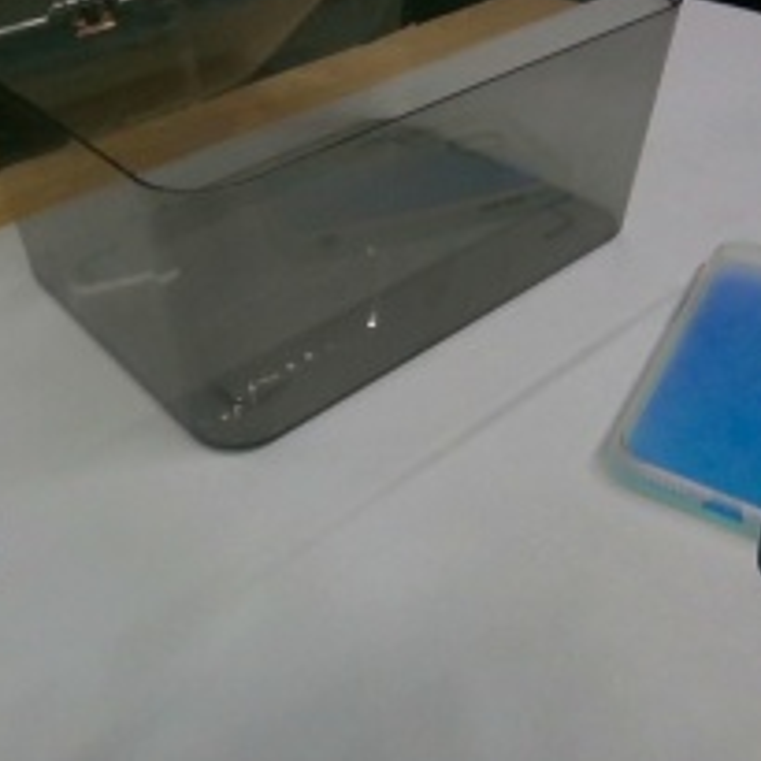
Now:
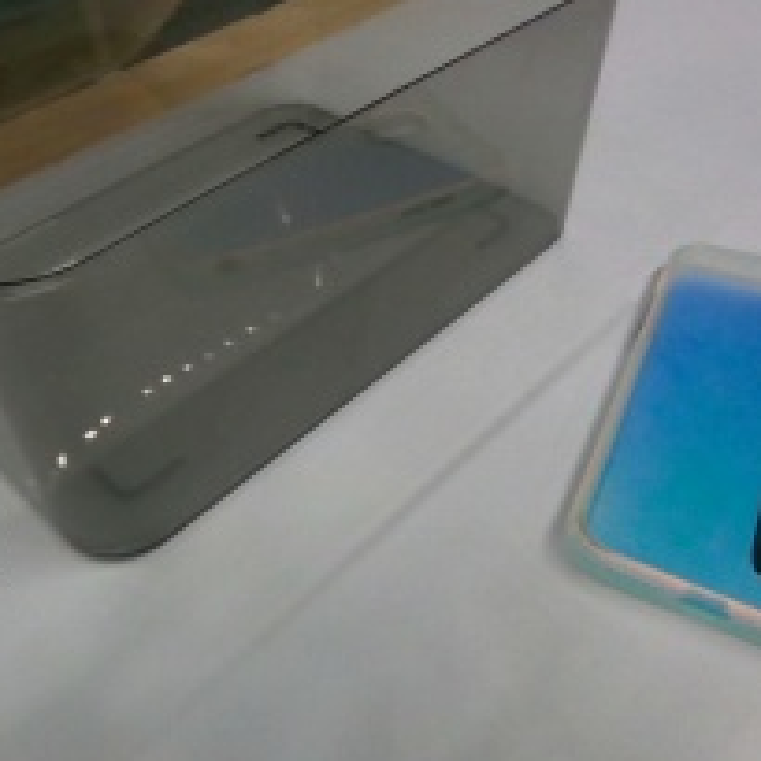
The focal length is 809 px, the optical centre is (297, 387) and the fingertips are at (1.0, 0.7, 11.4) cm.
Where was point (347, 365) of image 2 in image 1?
[424, 329]
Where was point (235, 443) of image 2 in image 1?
[328, 378]
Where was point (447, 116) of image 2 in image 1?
[521, 131]
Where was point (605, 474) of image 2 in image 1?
[646, 411]
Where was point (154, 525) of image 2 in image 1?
[262, 426]
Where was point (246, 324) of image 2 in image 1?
[344, 285]
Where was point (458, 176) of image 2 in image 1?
[530, 180]
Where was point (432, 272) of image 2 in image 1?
[503, 254]
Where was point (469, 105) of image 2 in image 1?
[541, 121]
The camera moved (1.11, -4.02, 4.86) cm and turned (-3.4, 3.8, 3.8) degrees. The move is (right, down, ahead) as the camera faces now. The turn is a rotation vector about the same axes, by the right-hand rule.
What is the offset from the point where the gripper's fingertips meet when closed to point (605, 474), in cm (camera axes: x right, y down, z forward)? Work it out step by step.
Same point in image 1: (646, 411)
Lens distortion: small
Without the rotation = (646, 411) rotated by (3.4, -3.8, -3.8) degrees = (584, 342)
Shift in y = 342 - 474 = -132 px
Pixels from centre = 342 - 387 = -45 px
Depth = (focal length · move down - pixels from centre · move ahead) / shift = (809 · (-4.02) - (-45) · 4.86) / (-132) = (-3252.18 - (-218.7)) / (-132) = -3033.48 / (-132) = 23.0 cm
Right of the camera = (x - centre x) · depth / focal length = (605 - 297) · 23.0 / 809 = 8.8 cm
Down from the camera = (y - centre y) · depth / focal length = (474 - 387) · 23.0 / 809 = 2.5 cm
From the fingertips = (right, down, depth) - fingertips = (8.8, 2.5, 23.0) - (1.0, 0.7, 11.4) = (7.8, 1.8, 11.6) cm
Would the fingertips close on that exact spot? no
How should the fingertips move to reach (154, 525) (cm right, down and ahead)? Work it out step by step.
Same point in image 1: (262, 426)
Lens distortion: small
Without the rotation = (262, 426) rotated by (3.4, -3.8, -3.8) degrees = (209, 382)
Shift in y = 382 - 525 = -143 px
Pixels from centre = 382 - 387 = -5 px
Depth = (focal length · move down - pixels from centre · move ahead) / shift = (809 · (-4.02) - (-5) · 4.86) / (-143) = (-3252.18 - (-24.3)) / (-143) = -3227.88 / (-143) = 22.6 cm
Right of the camera = (x - centre x) · depth / focal length = (154 - 297) · 22.6 / 809 = -4.0 cm
Down from the camera = (y - centre y) · depth / focal length = (525 - 387) · 22.6 / 809 = 3.9 cm
From the fingertips = (right, down, depth) - fingertips = (-4.0, 3.9, 22.6) - (1.0, 0.7, 11.4) = (-5.0, 3.2, 11.2) cm
Would the fingertips close on that exact spot? no
